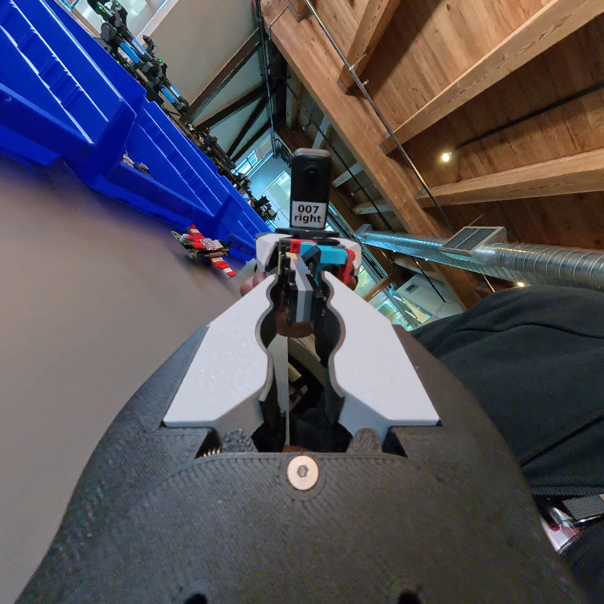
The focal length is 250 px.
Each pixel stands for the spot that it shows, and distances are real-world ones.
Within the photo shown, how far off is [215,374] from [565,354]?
325mm

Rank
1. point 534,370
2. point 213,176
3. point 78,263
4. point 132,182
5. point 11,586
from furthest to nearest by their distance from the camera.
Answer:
point 213,176 > point 132,182 > point 534,370 > point 78,263 > point 11,586

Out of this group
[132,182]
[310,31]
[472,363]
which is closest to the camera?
[472,363]

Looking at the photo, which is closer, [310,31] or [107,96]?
[107,96]

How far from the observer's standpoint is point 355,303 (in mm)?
106

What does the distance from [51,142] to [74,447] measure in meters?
0.263

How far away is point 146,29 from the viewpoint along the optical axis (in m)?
3.033

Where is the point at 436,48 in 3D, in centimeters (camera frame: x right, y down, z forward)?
(148.1, -278.5, 278.5)

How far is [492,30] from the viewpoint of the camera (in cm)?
224.8

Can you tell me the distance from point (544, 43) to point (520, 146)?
1231mm

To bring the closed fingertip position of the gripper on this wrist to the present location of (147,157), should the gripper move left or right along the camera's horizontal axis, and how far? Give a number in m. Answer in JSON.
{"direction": "left", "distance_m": 0.297}

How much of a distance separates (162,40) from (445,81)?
355.7cm

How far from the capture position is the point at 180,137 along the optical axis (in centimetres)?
48.0

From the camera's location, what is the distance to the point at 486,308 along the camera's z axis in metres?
0.349

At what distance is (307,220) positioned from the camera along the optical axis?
11.94 inches

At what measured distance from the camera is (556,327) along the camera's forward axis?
0.867 ft

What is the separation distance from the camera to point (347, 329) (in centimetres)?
9.2

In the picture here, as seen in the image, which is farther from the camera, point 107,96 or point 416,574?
point 107,96

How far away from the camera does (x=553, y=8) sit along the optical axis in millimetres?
1641

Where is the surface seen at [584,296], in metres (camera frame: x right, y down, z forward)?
(0.315, -0.006, 0.283)

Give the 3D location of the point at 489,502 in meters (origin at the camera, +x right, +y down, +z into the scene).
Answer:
(0.037, 0.039, 0.049)

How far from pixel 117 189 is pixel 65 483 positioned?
318mm

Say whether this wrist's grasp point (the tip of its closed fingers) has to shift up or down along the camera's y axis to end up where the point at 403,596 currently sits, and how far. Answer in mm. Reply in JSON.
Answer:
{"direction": "down", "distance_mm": 61}

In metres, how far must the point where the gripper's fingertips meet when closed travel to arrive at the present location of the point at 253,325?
0.066

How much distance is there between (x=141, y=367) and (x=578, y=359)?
0.369 metres

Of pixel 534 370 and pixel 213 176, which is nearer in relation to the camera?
pixel 534 370

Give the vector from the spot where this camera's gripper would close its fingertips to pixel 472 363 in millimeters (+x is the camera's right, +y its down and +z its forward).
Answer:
(192, 85, 134)
